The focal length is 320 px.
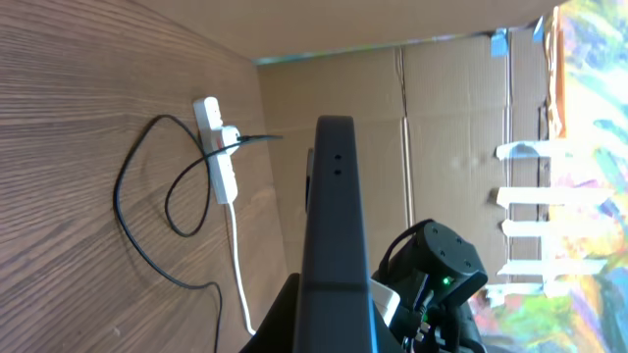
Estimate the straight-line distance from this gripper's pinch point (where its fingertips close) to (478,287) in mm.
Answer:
248

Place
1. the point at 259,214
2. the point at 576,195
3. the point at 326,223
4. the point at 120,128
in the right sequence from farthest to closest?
the point at 576,195, the point at 259,214, the point at 120,128, the point at 326,223

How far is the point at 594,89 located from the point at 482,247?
22.05 inches

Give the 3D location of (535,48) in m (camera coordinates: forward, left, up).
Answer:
(0.897, -0.627, 0.366)

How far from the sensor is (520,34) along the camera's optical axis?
2.936 ft

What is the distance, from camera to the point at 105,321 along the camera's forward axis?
33.3 centimetres

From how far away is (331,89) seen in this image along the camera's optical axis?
0.984 meters

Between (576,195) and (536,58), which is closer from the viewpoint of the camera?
(536,58)

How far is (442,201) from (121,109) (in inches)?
35.99

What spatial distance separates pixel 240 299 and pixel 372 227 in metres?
0.523

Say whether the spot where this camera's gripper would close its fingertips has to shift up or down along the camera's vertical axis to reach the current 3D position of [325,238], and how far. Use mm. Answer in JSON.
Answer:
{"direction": "up", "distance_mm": 18}

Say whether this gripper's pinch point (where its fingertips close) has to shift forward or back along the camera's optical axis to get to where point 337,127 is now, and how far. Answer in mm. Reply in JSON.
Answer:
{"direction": "forward", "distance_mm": 18}

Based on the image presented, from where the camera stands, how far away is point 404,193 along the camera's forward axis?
3.362 feet

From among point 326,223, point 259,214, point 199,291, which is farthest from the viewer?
point 259,214

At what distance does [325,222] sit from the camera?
8.3 cm

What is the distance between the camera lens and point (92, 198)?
1.096 feet

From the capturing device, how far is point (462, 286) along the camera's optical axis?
0.282 meters

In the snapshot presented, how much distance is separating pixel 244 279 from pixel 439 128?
0.705m

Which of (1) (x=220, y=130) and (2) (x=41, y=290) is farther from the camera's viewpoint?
(1) (x=220, y=130)

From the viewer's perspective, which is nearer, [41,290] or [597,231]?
[41,290]

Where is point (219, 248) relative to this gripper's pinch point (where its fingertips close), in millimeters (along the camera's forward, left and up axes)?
(513, 181, -103)

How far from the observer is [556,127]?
931 mm

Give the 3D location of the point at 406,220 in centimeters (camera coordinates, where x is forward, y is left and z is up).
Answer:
(104.2, -30.0, -14.1)

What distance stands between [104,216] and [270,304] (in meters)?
0.621

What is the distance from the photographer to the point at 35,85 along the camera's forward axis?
0.285m

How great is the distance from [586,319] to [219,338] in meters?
1.187

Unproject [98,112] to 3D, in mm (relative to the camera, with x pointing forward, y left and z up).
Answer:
(353, 242, 72)
